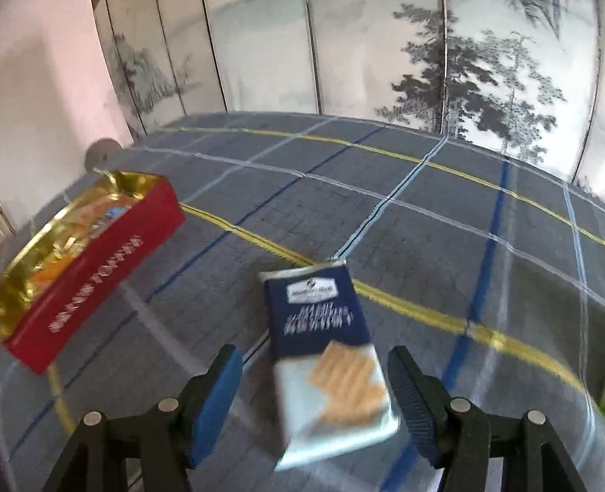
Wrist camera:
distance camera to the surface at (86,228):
10.7 inches.
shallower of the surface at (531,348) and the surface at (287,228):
The surface at (531,348).
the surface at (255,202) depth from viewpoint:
11.0 inches.
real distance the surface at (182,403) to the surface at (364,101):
40.2 inches.
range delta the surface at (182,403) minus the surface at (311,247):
-5.8 inches.
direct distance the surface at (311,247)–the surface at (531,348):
7.0 inches.
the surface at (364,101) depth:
34.8 inches.
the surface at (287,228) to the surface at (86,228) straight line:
10.2 inches.
